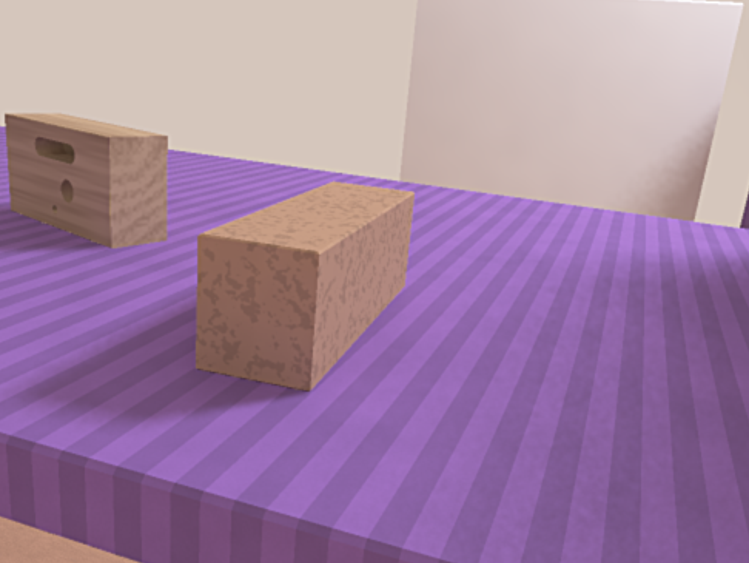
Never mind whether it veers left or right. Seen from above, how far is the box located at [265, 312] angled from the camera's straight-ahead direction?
14°
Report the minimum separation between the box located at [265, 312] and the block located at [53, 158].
10.9 cm
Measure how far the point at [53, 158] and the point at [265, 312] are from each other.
26.3 cm
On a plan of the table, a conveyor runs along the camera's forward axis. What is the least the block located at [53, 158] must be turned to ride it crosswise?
39°
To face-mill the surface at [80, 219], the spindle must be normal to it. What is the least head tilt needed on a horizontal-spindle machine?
0°
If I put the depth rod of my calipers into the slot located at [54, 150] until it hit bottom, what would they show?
1.8 cm
